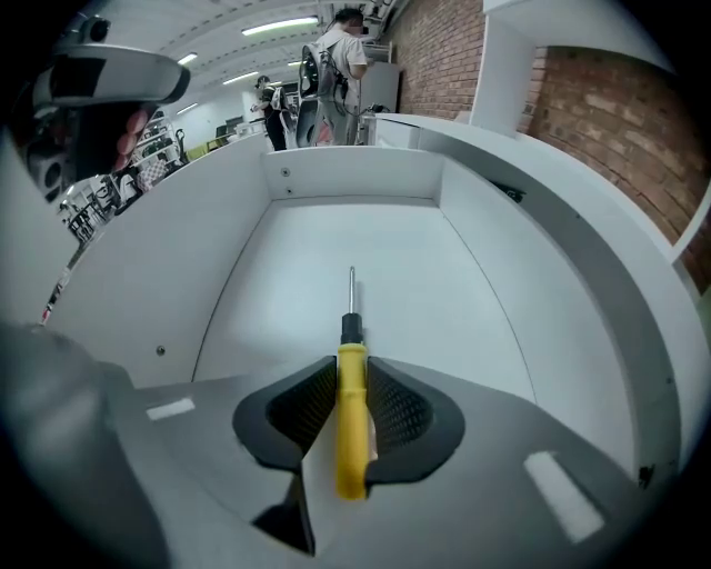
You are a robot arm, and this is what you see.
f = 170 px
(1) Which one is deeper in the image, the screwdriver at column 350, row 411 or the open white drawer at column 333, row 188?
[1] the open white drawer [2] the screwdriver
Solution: [1] the open white drawer
